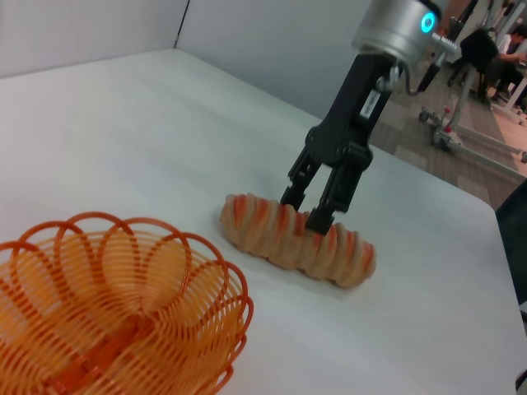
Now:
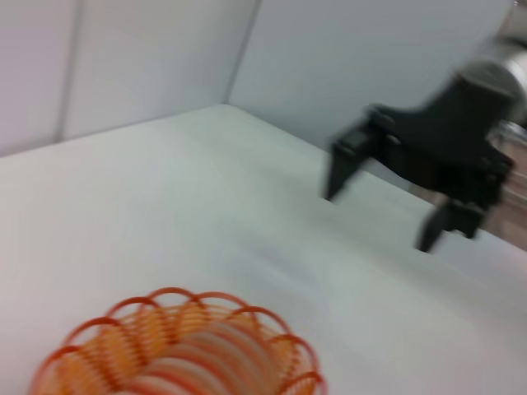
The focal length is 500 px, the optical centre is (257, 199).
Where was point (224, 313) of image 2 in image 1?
[153, 240]
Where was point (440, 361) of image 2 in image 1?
[378, 291]
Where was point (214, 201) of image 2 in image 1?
[156, 141]
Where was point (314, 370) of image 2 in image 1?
[243, 294]
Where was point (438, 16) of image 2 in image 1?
out of view
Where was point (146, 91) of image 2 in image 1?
[84, 28]
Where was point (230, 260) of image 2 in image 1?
[170, 197]
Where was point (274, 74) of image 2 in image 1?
[224, 17]
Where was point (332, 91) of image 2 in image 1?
[284, 36]
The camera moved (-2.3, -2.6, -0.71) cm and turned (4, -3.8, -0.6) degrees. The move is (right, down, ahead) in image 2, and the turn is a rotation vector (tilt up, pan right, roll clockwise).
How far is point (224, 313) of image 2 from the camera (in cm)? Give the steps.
Same point in image 1: (153, 240)
Lens distortion: small
Without the rotation = (153, 240) rotated by (-4, 3.8, 0.6) degrees = (186, 274)
Shift in y = 274 - 313 = -39 px
Pixels from centre = 274 - 199 = 75 px
Depth = (focal length * move down - pixels from centre * move ahead) / shift = (500 * (-2.6) - 75 * (-0.71)) / (-39) = (-1300 - (-53.25)) / (-39) = -1246.75 / (-39) = 32.0 cm
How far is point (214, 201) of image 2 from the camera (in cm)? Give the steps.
Same point in image 1: (156, 141)
Lens distortion: small
Without the rotation = (156, 141) rotated by (-4, 3.8, 0.6) degrees = (191, 176)
Shift in y = 176 - 201 = -25 px
Pixels from centre = 176 - 199 = -23 px
Depth = (focal length * move down - pixels from centre * move ahead) / shift = (500 * (-2.6) - (-23) * (-0.71)) / (-25) = (-1300 - 16.33) / (-25) = -1316.33 / (-25) = 52.7 cm
